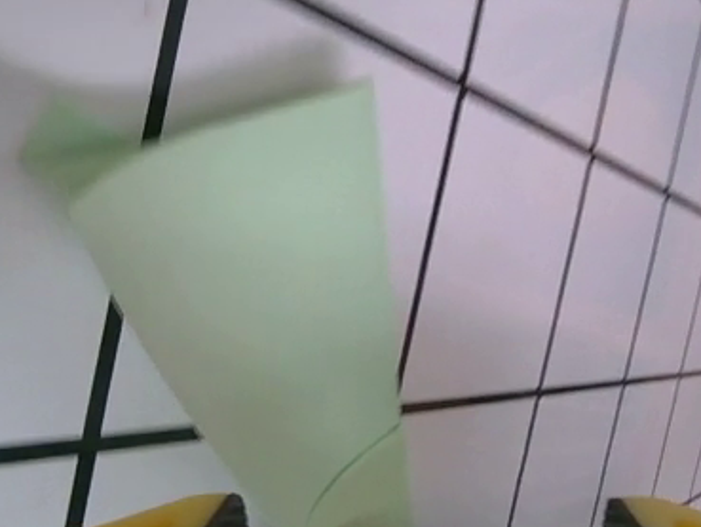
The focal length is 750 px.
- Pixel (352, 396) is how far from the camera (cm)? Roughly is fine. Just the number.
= 21
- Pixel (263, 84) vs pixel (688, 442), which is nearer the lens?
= pixel (263, 84)
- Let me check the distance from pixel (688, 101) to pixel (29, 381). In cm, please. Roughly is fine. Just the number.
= 35
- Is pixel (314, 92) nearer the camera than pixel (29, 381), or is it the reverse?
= pixel (29, 381)
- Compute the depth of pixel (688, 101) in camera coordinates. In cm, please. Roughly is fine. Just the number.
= 37
